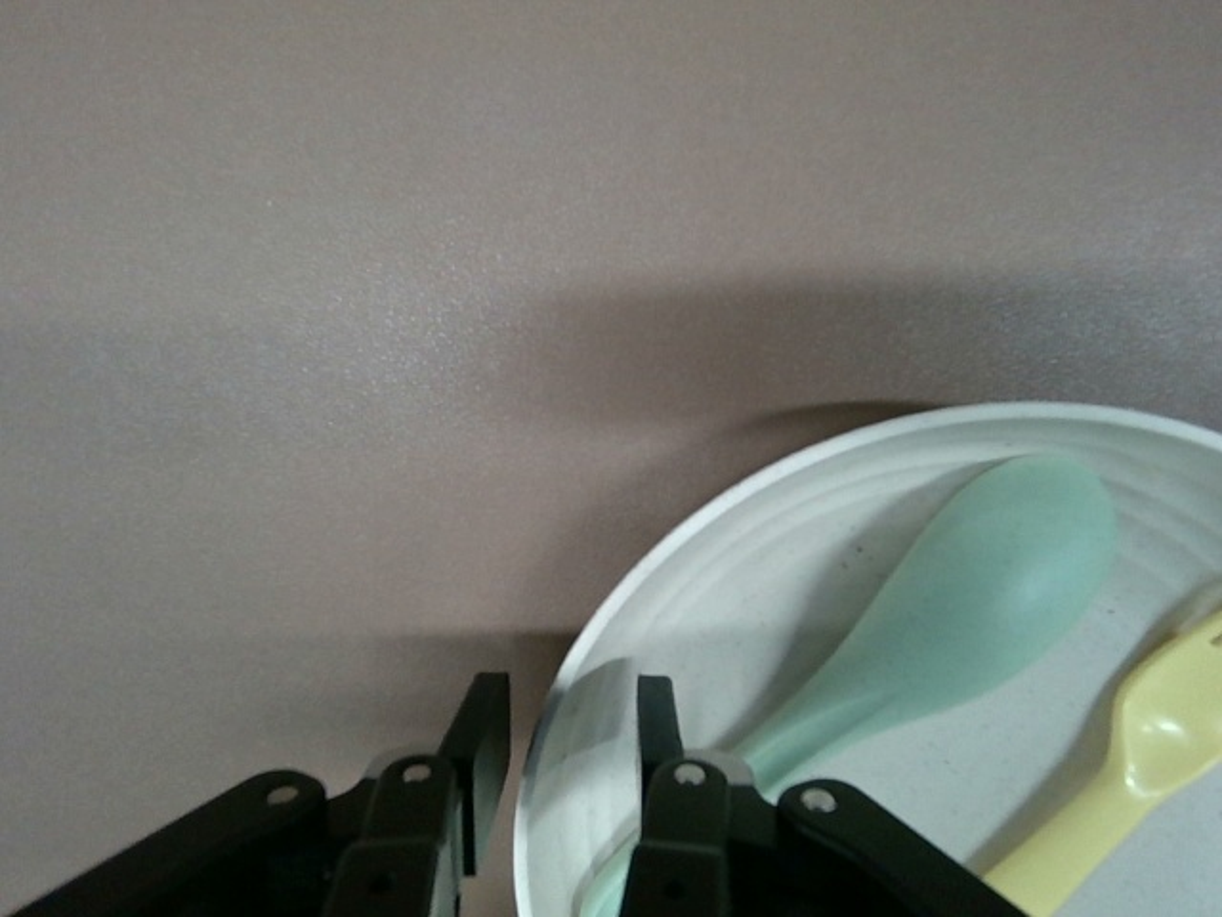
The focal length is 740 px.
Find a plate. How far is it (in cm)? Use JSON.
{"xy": [753, 591], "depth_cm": 16.5}
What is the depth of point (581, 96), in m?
0.157
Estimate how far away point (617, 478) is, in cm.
16.9
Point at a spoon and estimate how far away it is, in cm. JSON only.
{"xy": [1012, 558], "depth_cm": 14.4}
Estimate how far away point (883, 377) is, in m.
0.163
